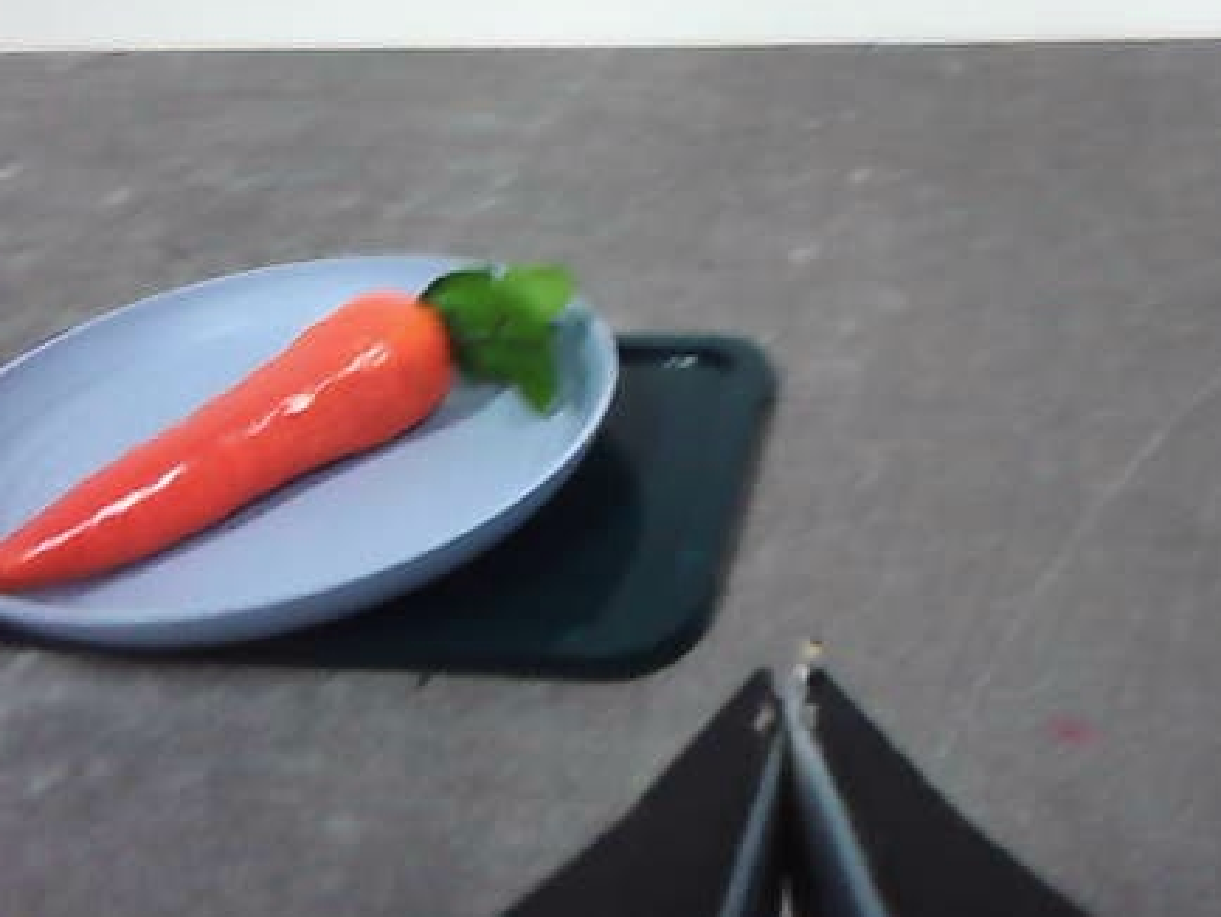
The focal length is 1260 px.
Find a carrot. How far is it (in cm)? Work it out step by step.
Position in the image: (226, 448)
Edges: (54, 502), (559, 312)
Size in pixels = √((559 - 54)² + (502 - 312)²) = 540 px
Real size ≈ 14.6 cm
Depth = focal length · real size / size in pixels = 1260 · 14.6 / 540 = 34.1 cm
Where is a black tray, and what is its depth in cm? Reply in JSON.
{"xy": [640, 549], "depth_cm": 34.9}
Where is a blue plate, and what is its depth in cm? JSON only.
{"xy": [122, 589], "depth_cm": 33.9}
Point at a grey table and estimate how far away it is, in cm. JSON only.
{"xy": [1216, 350], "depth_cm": 43.1}
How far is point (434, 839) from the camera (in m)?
0.279
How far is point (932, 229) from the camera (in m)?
0.521
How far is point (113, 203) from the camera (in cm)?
58.5
